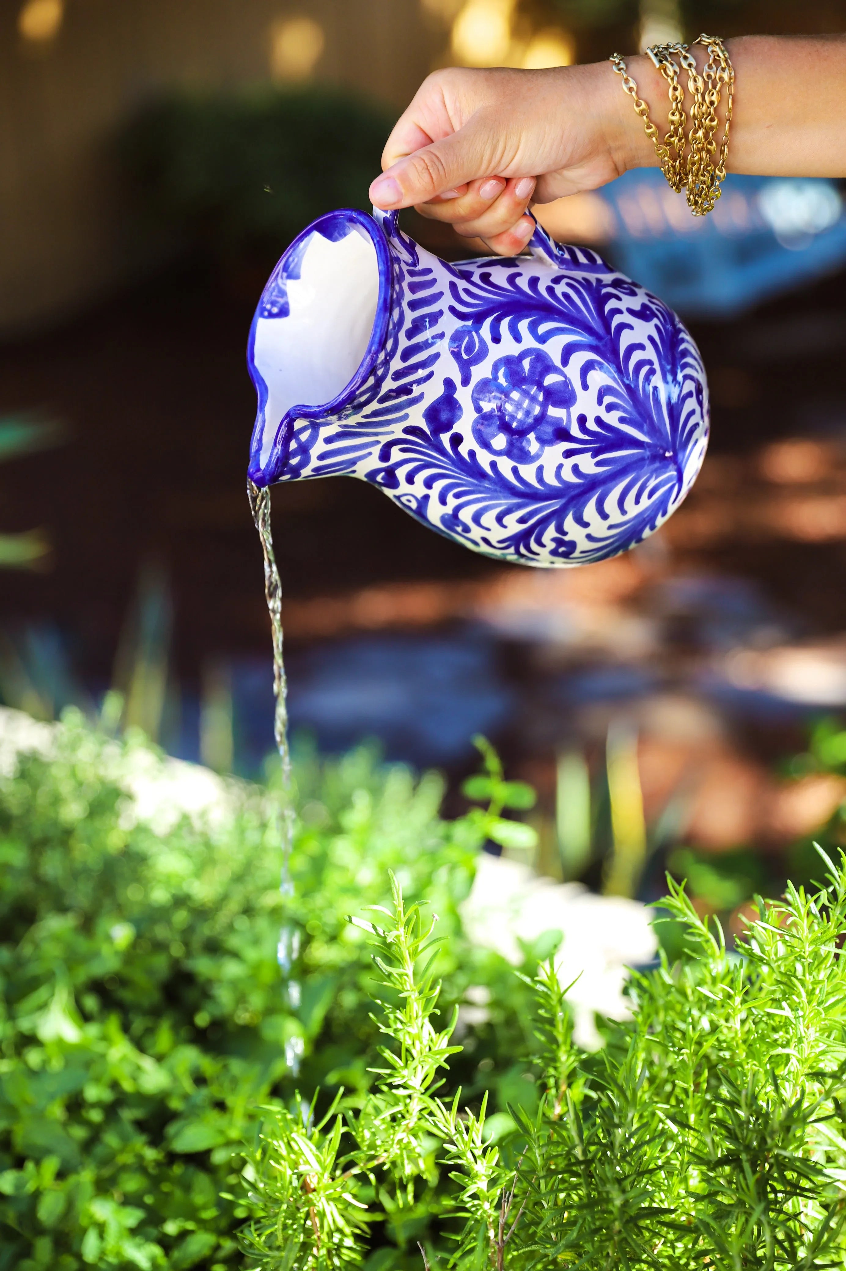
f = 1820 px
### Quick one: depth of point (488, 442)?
Point (488, 442) lies at roughly 0.731 m from the camera.

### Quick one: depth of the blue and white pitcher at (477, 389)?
The blue and white pitcher at (477, 389) lies at roughly 0.727 m from the camera.

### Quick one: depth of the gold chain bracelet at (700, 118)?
The gold chain bracelet at (700, 118) lies at roughly 0.795 m from the camera.

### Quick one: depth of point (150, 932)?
Point (150, 932) lies at roughly 0.945 m from the camera.

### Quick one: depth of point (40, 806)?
Point (40, 806) lies at roughly 1.060 m from the camera.

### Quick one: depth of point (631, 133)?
Point (631, 133) lies at roughly 0.807 m from the camera.

